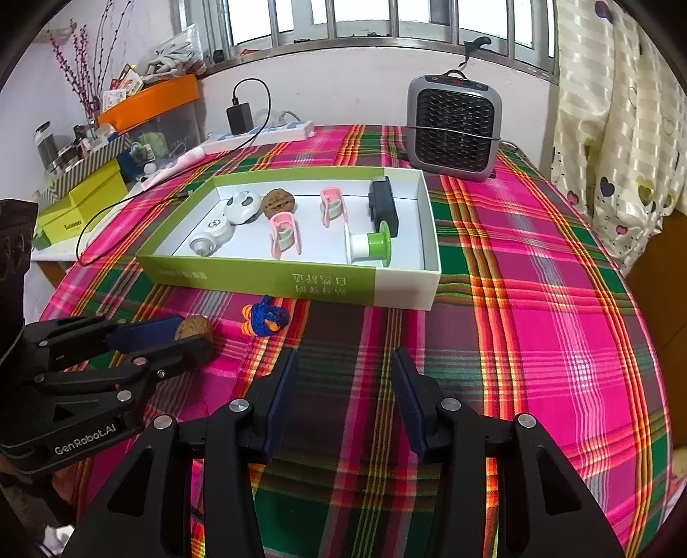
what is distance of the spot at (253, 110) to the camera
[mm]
541 millimeters

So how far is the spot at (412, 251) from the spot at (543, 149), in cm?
63.0 centimeters

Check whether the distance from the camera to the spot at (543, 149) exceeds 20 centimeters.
yes

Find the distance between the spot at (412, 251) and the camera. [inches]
8.0 inches

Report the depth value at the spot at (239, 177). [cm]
26.8 centimeters

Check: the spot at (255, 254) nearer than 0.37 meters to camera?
yes

